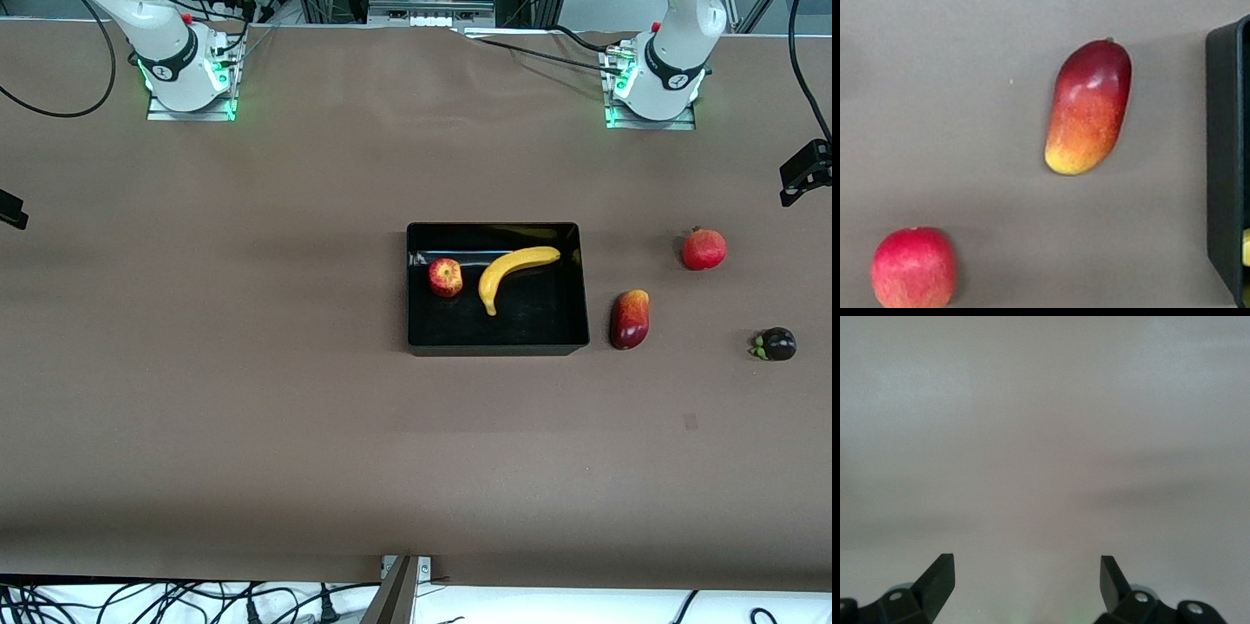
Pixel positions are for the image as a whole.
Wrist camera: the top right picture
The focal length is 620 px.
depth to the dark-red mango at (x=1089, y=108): 527mm.
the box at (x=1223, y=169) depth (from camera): 550mm.
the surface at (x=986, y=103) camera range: 571mm.
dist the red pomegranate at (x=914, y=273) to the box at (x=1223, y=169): 278mm.
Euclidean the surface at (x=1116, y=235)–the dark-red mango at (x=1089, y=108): 142mm.
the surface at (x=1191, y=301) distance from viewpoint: 626mm.
